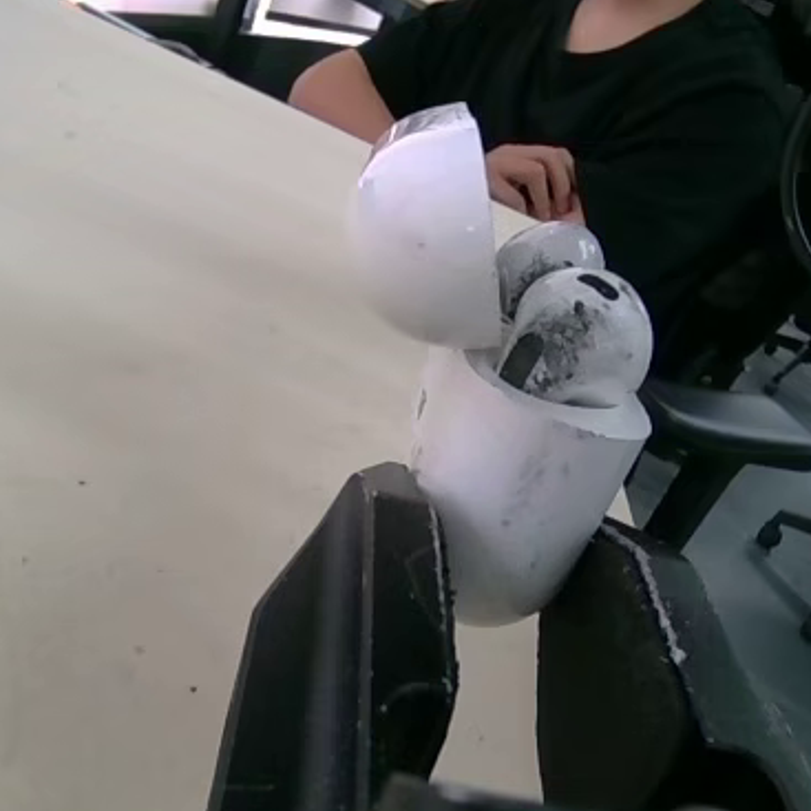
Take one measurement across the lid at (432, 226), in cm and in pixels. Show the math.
Actual size ≈ 1.3 cm
Edge pixels: (350, 229), (494, 225)
Size in pixels = √((494 - 350)² + (229 - 225)²) = 144 px
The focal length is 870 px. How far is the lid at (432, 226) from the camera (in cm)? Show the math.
Depth = focal length × actual size / size in pixels = 870 × 1.3 / 144 = 7.9 cm
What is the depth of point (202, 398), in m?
0.29
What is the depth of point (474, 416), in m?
0.08
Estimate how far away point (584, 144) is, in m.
0.91
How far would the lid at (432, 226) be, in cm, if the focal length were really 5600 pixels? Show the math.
Depth = focal length × actual size / size in pixels = 5600 × 1.3 / 144 = 50.6 cm
